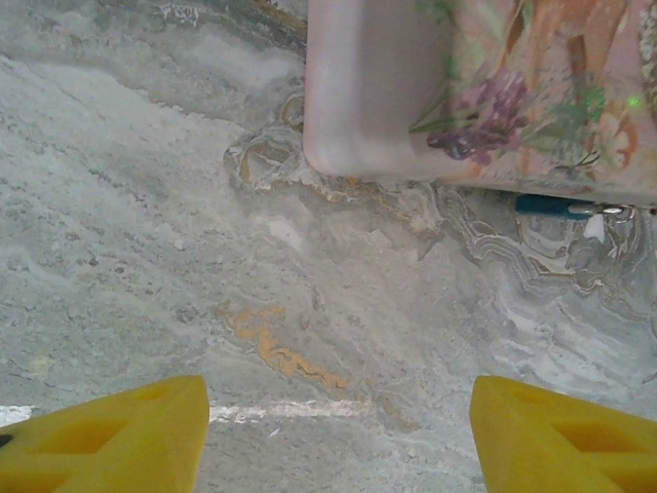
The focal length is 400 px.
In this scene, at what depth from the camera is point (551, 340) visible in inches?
9.51

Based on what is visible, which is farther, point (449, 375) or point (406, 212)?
point (449, 375)

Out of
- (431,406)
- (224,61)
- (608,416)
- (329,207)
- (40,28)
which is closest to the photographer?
(608,416)

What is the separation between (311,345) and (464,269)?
87 mm

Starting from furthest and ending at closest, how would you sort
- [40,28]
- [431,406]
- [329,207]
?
[431,406] > [329,207] > [40,28]

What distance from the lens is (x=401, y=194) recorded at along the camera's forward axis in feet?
0.587

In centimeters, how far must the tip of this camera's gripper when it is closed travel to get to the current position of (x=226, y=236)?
7.7

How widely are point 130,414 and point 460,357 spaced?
17.6 centimetres

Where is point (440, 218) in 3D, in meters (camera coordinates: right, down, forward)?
(0.054, -0.013, 0.190)

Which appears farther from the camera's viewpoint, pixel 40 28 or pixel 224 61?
pixel 224 61

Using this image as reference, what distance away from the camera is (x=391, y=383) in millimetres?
193

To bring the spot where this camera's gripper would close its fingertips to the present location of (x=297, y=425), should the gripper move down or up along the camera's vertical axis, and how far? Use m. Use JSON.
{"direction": "down", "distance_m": 0.043}

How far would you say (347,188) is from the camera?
0.167 metres

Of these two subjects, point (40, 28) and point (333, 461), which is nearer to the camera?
point (40, 28)

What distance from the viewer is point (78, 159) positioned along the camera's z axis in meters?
0.124

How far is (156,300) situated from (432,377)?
13.8 centimetres

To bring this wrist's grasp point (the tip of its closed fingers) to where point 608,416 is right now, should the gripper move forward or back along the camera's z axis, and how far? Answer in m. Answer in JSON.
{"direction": "back", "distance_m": 0.023}

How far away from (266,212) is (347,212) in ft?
0.115

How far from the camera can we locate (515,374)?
0.232m

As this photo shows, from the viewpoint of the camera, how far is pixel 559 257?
23.3 cm

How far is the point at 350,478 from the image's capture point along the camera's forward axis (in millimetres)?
190

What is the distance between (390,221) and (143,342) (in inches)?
4.32

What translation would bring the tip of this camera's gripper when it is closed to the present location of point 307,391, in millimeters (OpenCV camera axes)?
(-10, 28, 80)

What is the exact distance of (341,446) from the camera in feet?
0.608

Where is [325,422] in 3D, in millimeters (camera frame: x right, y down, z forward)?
(0, 79, 180)

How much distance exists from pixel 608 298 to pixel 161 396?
0.929 feet

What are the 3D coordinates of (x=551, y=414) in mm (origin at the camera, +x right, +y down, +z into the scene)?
(40, 30, 71)
